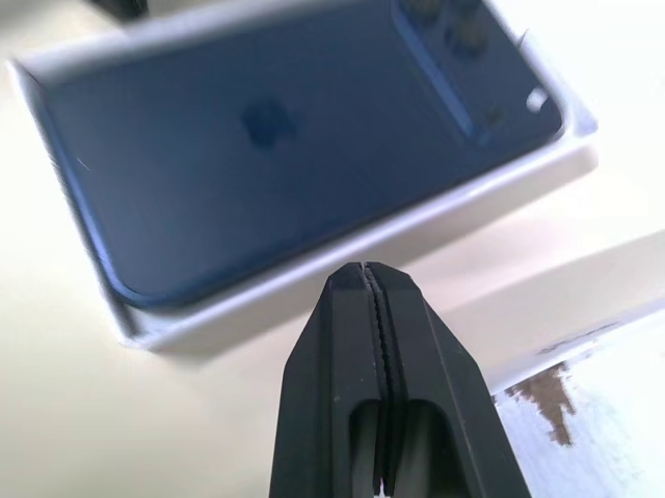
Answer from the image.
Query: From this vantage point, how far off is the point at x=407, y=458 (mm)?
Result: 62 mm.
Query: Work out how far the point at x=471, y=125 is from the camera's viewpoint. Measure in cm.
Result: 14.7 cm.
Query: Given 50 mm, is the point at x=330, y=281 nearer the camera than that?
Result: No.
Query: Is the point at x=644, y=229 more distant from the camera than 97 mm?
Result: Yes.
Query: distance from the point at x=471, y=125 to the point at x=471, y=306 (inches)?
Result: 2.6 in.
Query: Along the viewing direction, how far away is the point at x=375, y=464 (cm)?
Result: 6.2 cm.
